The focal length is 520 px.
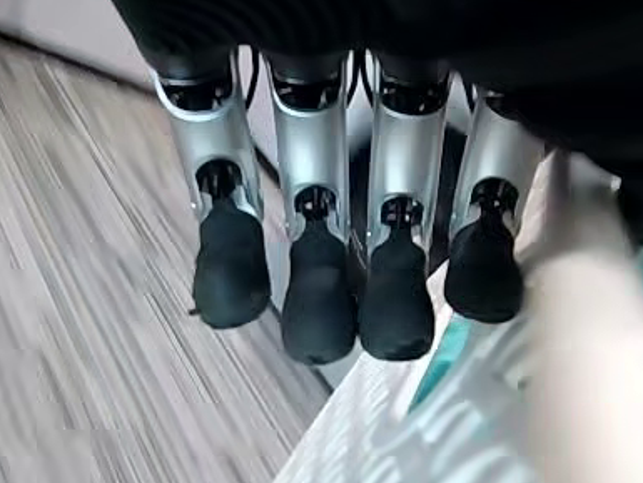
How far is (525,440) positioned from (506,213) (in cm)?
4.5

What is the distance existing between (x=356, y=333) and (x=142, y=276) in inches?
45.97

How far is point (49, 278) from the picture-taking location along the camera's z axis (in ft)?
3.46

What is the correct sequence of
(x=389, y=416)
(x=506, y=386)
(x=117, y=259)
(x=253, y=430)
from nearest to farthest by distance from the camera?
(x=506, y=386), (x=389, y=416), (x=253, y=430), (x=117, y=259)

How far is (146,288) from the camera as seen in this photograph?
46.34 inches

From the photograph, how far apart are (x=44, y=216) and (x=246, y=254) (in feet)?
4.11

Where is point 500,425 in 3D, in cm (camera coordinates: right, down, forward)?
(3.5, 3.6, 9.6)

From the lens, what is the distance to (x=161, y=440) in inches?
33.91

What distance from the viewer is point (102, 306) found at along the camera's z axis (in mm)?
1062

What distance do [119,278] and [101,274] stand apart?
3.7 cm

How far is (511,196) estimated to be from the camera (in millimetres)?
104

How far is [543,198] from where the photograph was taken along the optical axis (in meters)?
0.10

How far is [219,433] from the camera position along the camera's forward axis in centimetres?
93.1

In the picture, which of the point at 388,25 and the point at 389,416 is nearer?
the point at 388,25

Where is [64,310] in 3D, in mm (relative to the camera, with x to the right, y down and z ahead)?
(-473, 131, 1004)

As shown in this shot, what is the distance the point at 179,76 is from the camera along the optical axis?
0.10 m

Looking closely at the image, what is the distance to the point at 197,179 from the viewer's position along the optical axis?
0.12 m

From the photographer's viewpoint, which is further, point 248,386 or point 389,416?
point 248,386

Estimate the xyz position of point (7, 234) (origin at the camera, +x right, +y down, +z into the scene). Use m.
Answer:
(-0.619, -0.007, 1.105)

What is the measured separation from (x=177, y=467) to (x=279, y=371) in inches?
14.36

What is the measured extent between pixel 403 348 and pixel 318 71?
0.184 feet

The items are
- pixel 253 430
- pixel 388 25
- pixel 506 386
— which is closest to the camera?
pixel 388 25

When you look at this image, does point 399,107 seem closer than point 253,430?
Yes
